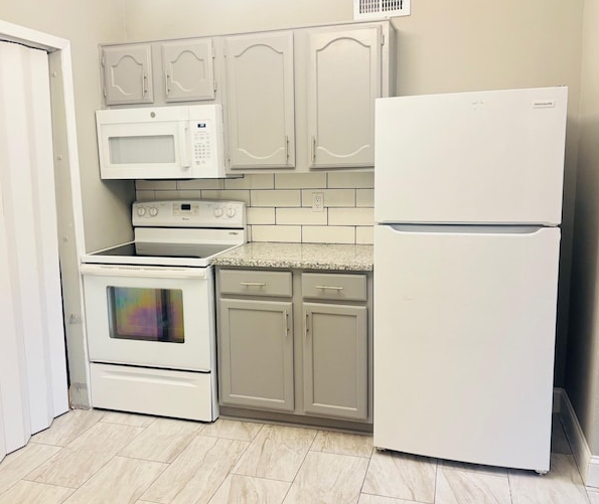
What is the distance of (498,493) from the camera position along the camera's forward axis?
2.17 metres

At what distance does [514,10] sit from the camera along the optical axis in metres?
2.68

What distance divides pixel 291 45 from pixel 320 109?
36cm

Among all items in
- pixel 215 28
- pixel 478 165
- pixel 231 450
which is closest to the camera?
pixel 478 165

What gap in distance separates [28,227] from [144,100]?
0.94m

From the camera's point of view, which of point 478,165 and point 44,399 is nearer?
point 478,165

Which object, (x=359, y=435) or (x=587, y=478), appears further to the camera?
(x=359, y=435)

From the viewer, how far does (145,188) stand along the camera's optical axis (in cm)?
340

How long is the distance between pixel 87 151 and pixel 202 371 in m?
1.37

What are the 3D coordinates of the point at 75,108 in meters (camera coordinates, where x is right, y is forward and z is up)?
(-1.20, 2.84, 0.77)

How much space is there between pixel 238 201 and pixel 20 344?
54.1 inches

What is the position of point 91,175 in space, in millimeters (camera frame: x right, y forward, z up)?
(-1165, 2983, 428)

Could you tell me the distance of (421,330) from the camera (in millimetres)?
2291

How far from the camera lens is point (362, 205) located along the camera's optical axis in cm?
303

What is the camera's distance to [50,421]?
2826mm

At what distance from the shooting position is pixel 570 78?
2666 millimetres

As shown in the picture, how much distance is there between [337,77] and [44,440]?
2330 millimetres

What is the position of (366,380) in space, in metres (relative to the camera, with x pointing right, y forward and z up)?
(0.32, 2.57, -0.62)

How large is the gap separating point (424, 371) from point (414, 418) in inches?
9.1

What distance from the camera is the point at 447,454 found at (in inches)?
92.1

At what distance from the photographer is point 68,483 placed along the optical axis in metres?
2.31

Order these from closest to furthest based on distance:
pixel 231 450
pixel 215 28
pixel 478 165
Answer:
pixel 478 165 → pixel 231 450 → pixel 215 28

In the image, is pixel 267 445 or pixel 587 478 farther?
pixel 267 445
